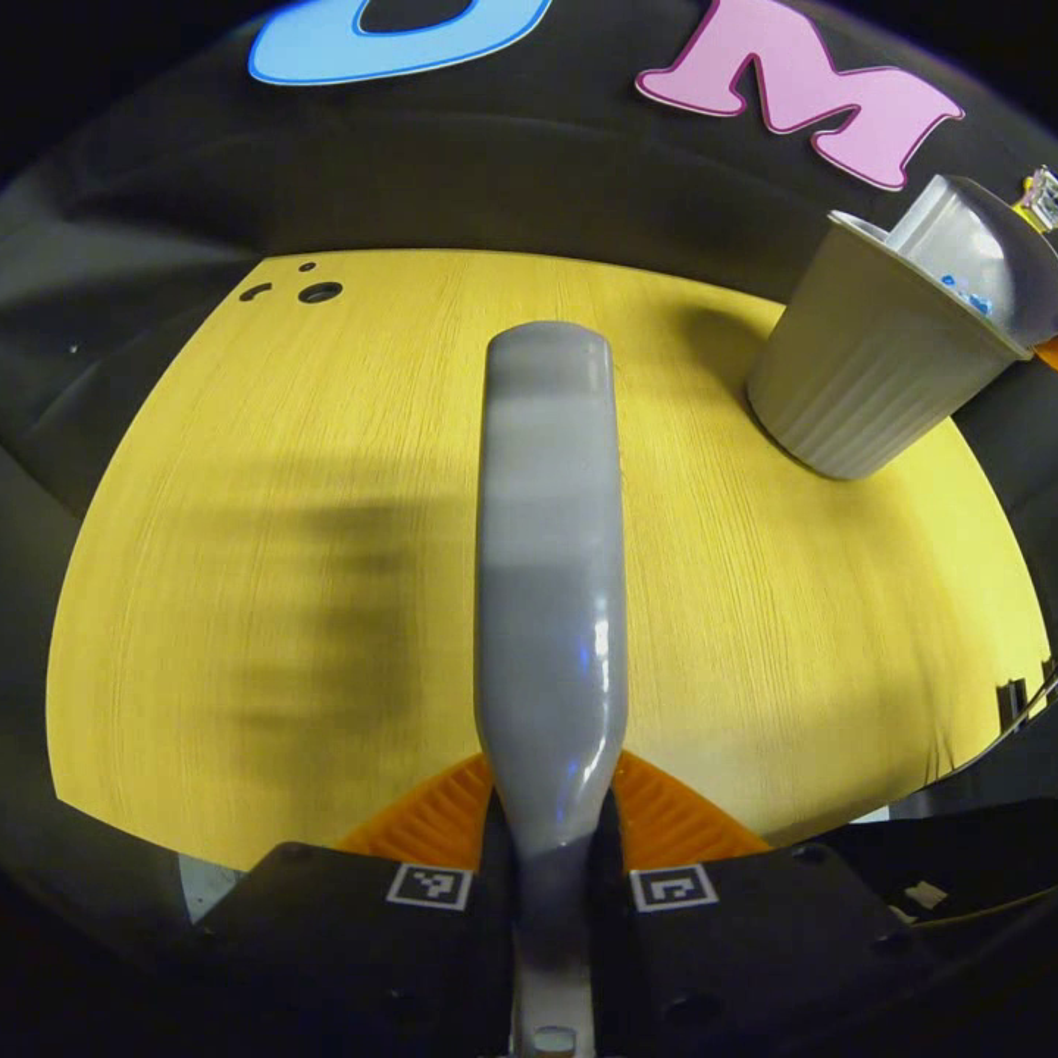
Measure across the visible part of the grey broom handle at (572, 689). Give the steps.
Actual size ≈ 3.2 cm
Edges: (476, 691), (626, 688)
Size in the image = √((626 - 476)² + (691 - 688)²) = 150 px
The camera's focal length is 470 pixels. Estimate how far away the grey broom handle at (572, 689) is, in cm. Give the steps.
Depth = focal length · actual size / size in the image = 470 · 3.2 / 150 = 10.0 cm
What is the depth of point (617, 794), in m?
0.099
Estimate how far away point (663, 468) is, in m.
0.384
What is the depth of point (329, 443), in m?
0.345
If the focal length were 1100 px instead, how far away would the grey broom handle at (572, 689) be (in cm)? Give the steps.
Depth = focal length · actual size / size in the image = 1100 · 3.2 / 150 = 23.5 cm
